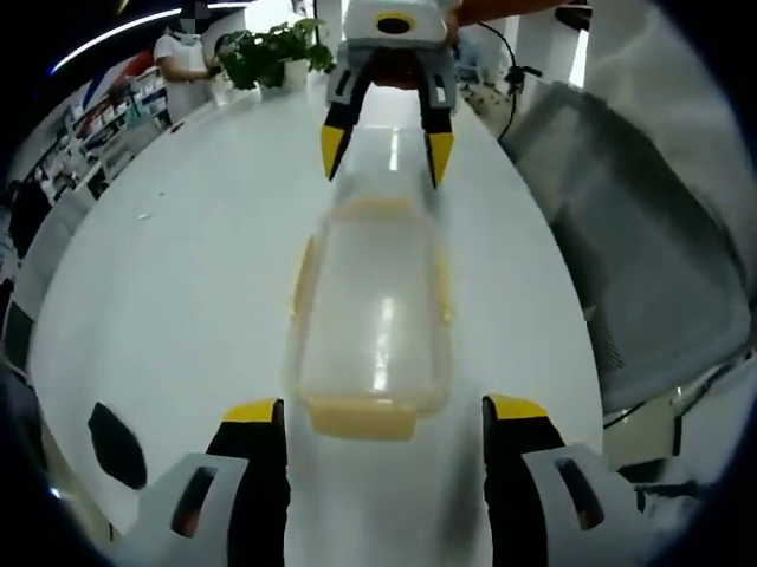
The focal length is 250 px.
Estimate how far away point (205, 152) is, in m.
0.370
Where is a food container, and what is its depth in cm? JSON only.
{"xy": [369, 357], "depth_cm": 16.5}
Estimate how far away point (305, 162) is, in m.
0.304
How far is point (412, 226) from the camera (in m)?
0.233
